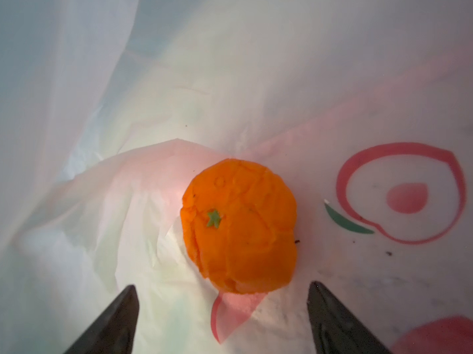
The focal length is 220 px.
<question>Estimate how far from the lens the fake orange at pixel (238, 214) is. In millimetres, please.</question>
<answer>112mm</answer>
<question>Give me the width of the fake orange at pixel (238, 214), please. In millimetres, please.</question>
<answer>61mm</answer>
